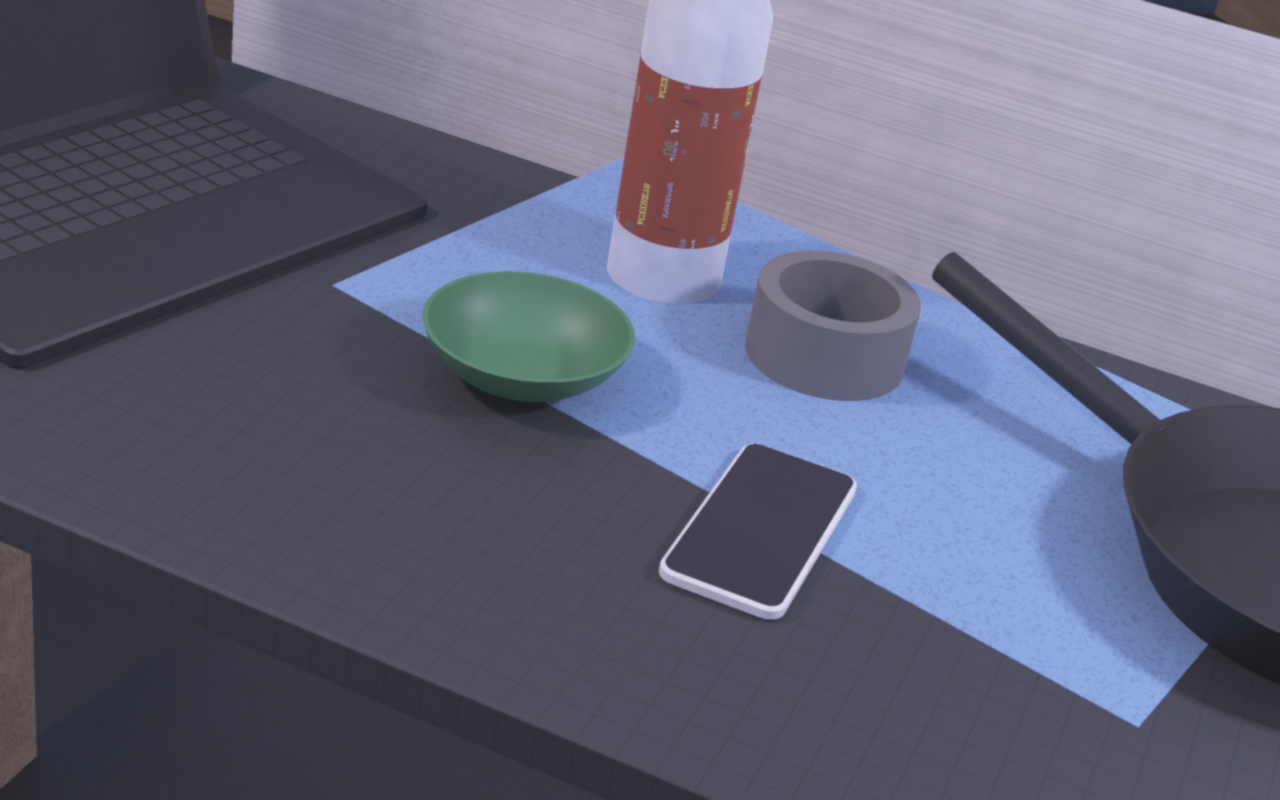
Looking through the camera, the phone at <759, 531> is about 101 cm away.
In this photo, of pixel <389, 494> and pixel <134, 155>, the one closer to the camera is pixel <389, 494>.
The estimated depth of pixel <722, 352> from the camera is 118 cm.
